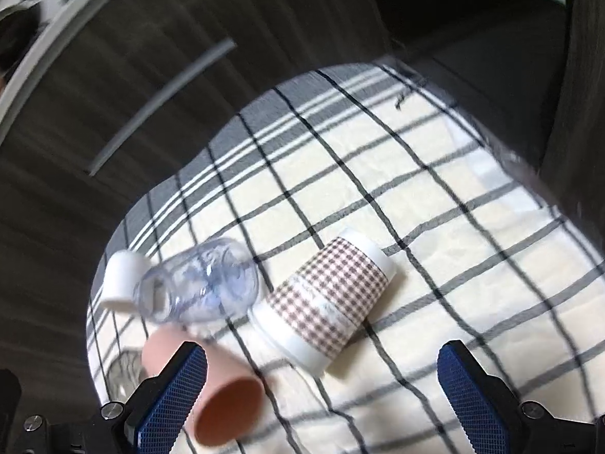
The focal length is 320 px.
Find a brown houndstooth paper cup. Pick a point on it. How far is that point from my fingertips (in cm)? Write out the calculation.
Where the fingertips would meet: at (324, 345), depth ≈ 12.9 cm
Brown houndstooth paper cup: at (309, 318), depth ≈ 19.8 cm
Forward = object depth − fingertip depth = 19.8 − 12.9 = 6.9 cm
Right of the fingertips ≈ -0.8 cm
Down from the fingertips ≈ 0.2 cm
Distance = √(forward² + right² + down²) = √(6.9² + (-0.8)² + 0.2²) = 6.9 cm
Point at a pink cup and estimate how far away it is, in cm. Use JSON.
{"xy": [227, 407], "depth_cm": 24.7}
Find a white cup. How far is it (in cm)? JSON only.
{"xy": [127, 268], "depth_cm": 31.1}
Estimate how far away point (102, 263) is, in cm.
43.6
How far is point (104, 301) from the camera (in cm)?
29.8
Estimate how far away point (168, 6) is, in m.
0.514
